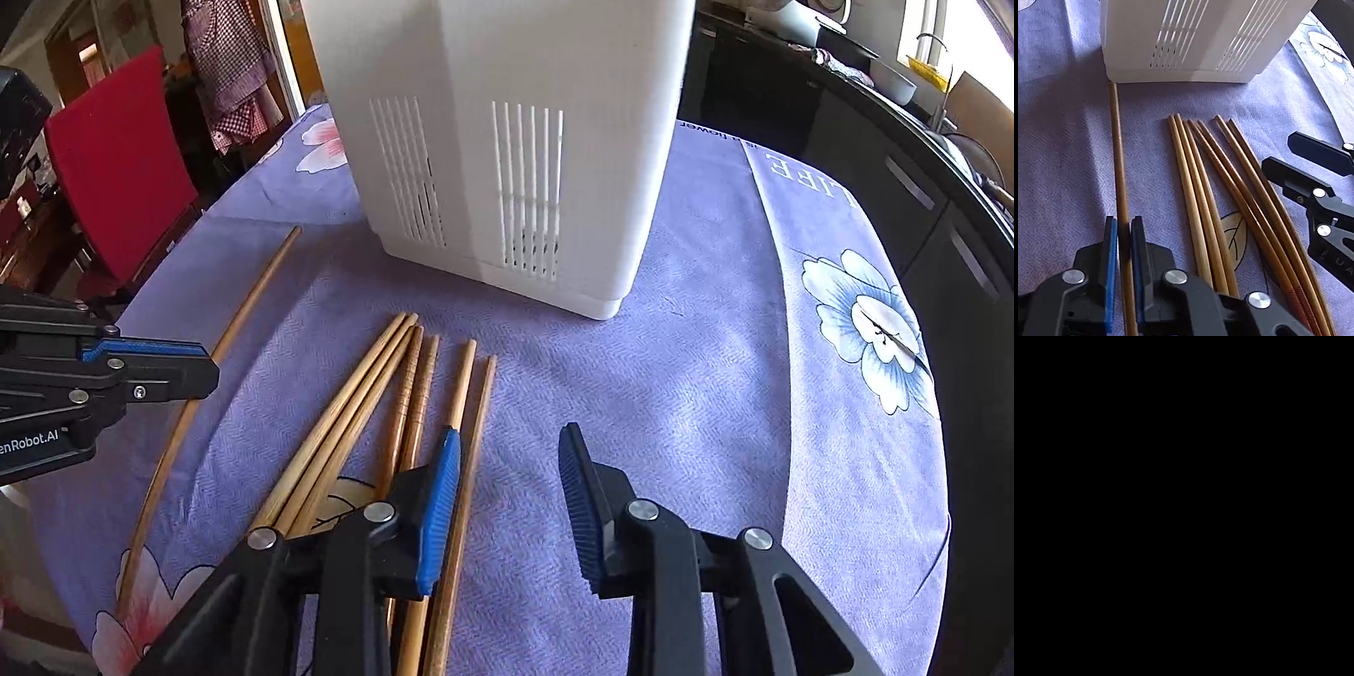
Which has the larger depth value, the point at <1065, 193> or the point at <1155, 153>? Tell me briefly.
=> The point at <1155, 153> is farther.
Let me check the distance from the point at <1065, 193> to the point at <1098, 57>. Tell me briefly.
=> Estimated: 11.2 cm.
Who's closer to the camera, the point at <1249, 287> or the point at <1098, 57>? Tell me briefly.
=> The nearer one is the point at <1249, 287>.
the depth at the point at <1081, 65>? Tell me briefly.
=> Maybe 18.4 cm.
